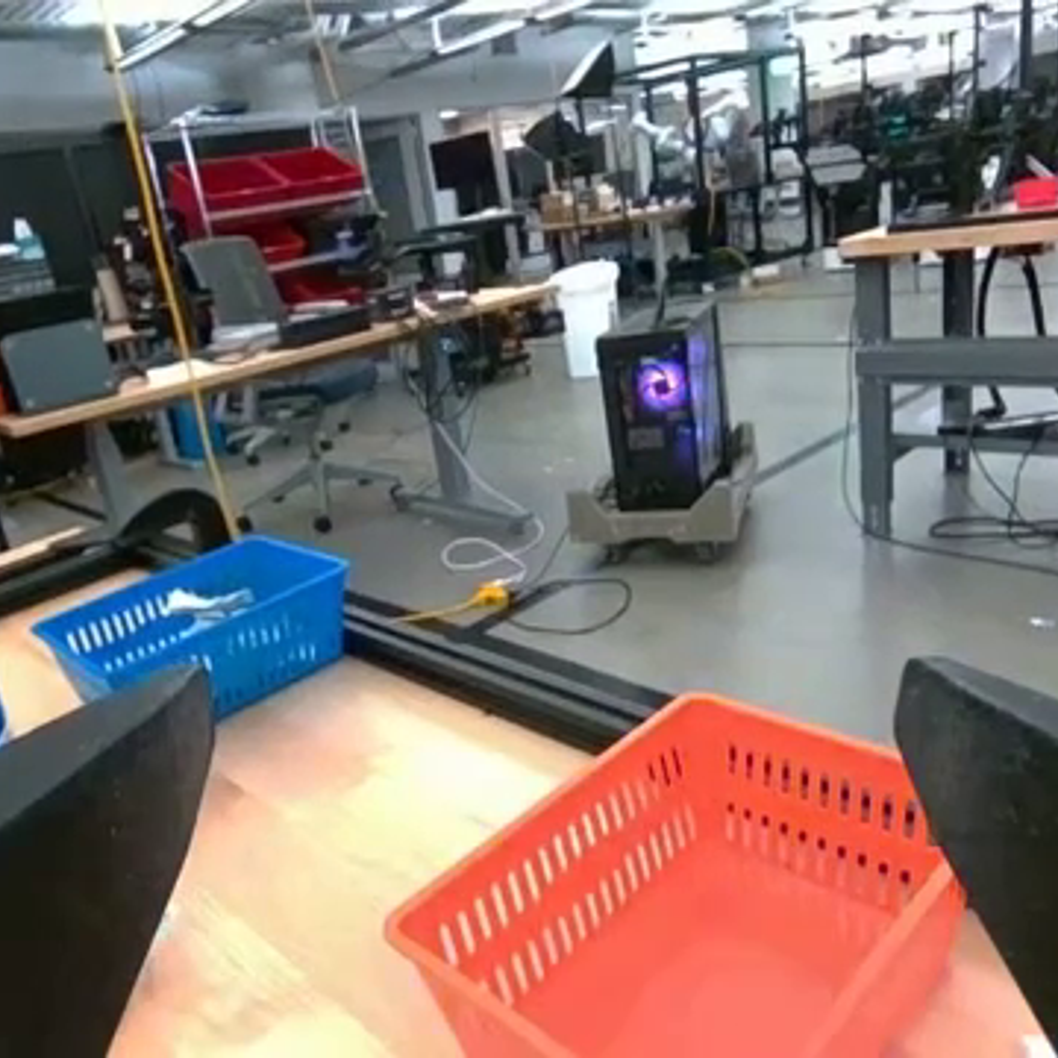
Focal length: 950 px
Sorting the image centre and the orange tray near (706, 912) by x descending, which comes first, the centre or the object?
the object
Stitching this image onto the right end of a panorama, would the blue basket near (119, 636) sit nearer the stitch line than the far edge?
yes
